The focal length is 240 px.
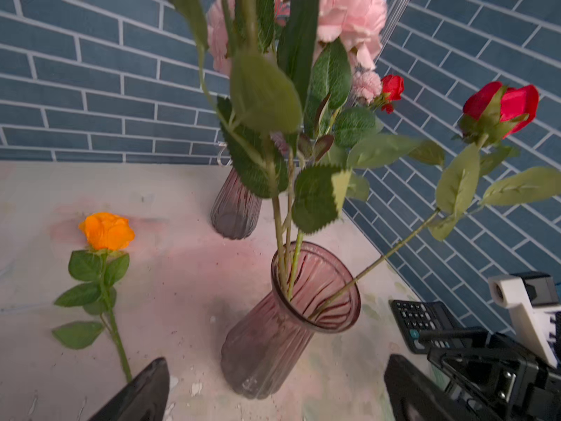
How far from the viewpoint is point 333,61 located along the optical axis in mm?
195

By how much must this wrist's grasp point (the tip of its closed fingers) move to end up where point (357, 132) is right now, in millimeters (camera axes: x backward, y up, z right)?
(-103, 115, 63)

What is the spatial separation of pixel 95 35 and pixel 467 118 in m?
0.57

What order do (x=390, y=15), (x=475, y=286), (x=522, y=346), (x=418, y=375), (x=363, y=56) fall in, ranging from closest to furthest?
(x=418, y=375) < (x=363, y=56) < (x=522, y=346) < (x=475, y=286) < (x=390, y=15)

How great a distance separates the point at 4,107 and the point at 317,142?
1.808 feet

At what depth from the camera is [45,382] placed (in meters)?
0.25

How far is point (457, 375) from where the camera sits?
252 mm

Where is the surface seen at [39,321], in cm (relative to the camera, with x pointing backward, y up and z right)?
(-29.0, -13.4, -31.4)

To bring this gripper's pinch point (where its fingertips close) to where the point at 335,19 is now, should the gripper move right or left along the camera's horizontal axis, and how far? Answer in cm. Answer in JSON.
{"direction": "right", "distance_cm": 3.9}

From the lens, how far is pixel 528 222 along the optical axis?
0.53 metres

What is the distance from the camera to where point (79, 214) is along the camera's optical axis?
0.42 metres

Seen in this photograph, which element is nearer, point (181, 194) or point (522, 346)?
point (522, 346)

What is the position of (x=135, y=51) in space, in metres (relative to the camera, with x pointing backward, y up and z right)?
(-0.457, 0.274, -0.271)

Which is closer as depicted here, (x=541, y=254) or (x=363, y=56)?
(x=363, y=56)

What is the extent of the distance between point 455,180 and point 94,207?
55.5 centimetres

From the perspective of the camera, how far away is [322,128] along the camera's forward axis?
20.6 cm

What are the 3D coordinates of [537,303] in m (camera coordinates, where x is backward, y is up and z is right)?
(-0.236, -0.088, 0.261)

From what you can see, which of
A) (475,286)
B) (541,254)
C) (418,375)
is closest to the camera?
(418,375)

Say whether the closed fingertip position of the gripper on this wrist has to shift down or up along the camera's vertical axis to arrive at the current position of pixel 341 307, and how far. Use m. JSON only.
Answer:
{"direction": "down", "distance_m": 0.036}

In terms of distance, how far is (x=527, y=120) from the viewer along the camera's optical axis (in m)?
0.26

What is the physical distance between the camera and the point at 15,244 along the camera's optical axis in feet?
1.13

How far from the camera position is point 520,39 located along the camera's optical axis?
20.92 inches

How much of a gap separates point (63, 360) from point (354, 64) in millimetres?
439

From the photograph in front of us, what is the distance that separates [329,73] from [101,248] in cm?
39.2

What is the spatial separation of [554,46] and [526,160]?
0.20m

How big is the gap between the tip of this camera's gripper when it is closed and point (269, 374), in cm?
23.7

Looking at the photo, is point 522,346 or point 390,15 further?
point 390,15
